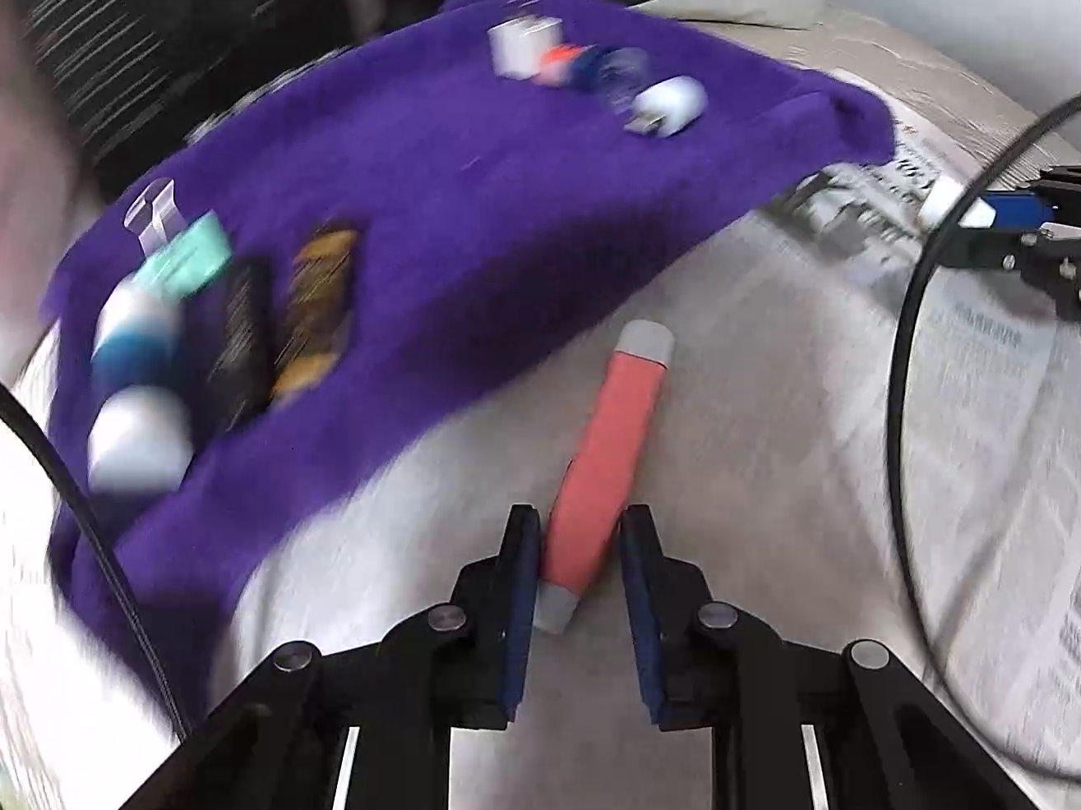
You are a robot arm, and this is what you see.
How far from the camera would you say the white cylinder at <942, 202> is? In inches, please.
The camera is 6.3 inches from the white cylinder at <942, 202>.

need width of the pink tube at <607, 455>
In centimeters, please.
I'd estimate 1.7 centimeters.

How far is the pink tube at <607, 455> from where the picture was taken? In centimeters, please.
Looks like 12.7 centimeters.

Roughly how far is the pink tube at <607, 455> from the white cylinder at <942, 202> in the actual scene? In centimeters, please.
Close to 17.8 centimeters.

